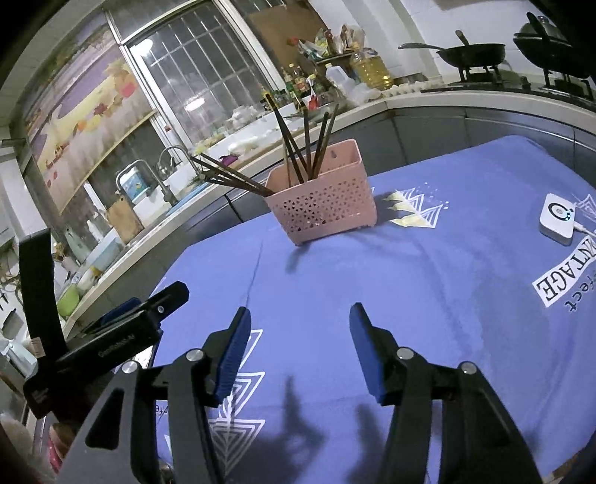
Find the distance between the spot at (255,88) and the camera. Roughly is fine. Tell me briefly.
Answer:
Roughly 1205 mm.
Determine whether the spot at (368,362) or the spot at (219,274) is closer to the camera. Tell me briefly.
Answer:
Closer: the spot at (368,362)
Depth order question: does the spot at (190,180) come after the spot at (469,368) going away from the camera?
Answer:
Yes
Given the spot at (378,90) and the spot at (425,378), return the one farther from the camera. Answer in a sentence.
Answer:
The farther one is the spot at (378,90).
How long would a straight line from the spot at (255,88) to the spot at (368,362) be? Roughly is fine. Tell me briefly.
Answer:
Looks like 1634 mm.
what's the real distance the spot at (378,90) to the spot at (190,180)
Roughly is fine. Tell me briefly.
Answer:
About 1091 mm.
need distance the spot at (219,274) to the spot at (425,378)
Roughly is fine. Tell me briefly.
Answer:
Approximately 444 mm.
